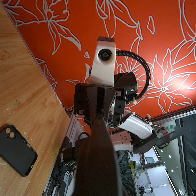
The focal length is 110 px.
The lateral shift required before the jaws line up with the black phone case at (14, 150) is 24.7 cm left.
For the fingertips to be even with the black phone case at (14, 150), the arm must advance 16.7 cm.
